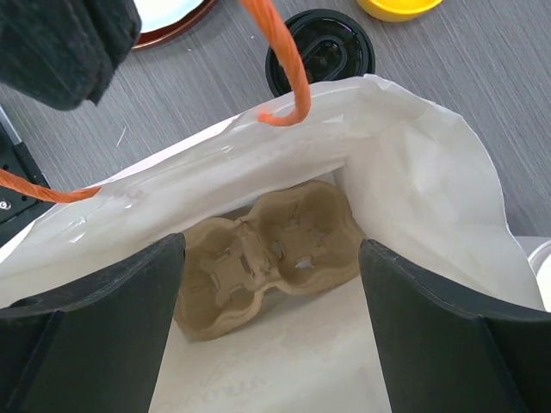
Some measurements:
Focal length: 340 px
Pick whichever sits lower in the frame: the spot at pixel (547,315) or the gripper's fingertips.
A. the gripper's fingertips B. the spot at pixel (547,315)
B.
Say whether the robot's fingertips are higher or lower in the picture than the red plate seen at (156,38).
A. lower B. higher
A.
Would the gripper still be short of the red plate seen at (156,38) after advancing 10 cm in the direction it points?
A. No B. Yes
B.
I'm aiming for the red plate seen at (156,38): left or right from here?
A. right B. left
B.
